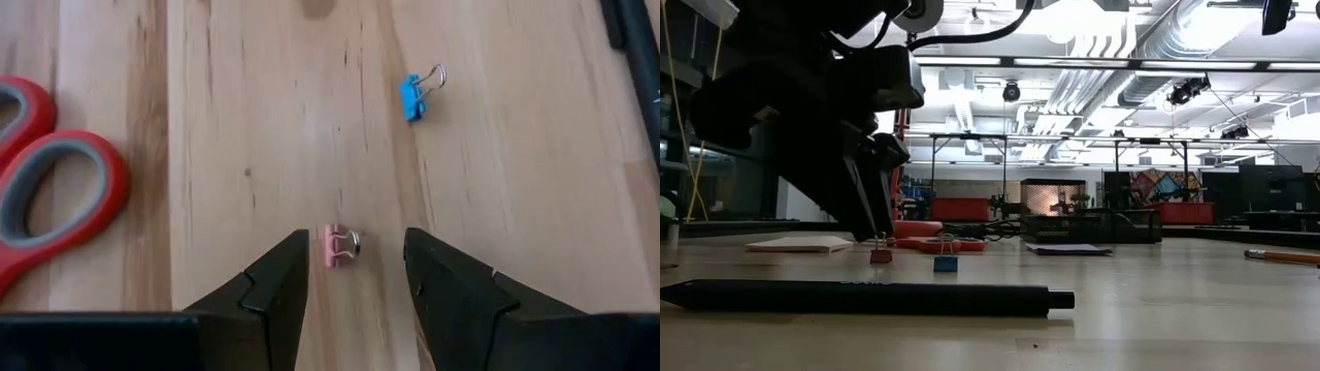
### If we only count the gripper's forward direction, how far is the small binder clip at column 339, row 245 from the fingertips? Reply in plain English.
Projected onto the approach axis, the distance from the fingertips to the small binder clip at column 339, row 245 comes to 1.1 centimeters.

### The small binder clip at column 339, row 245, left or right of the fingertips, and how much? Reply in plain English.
The side-to-side move that centers the gripper on the small binder clip at column 339, row 245 is 0.7 centimeters left.

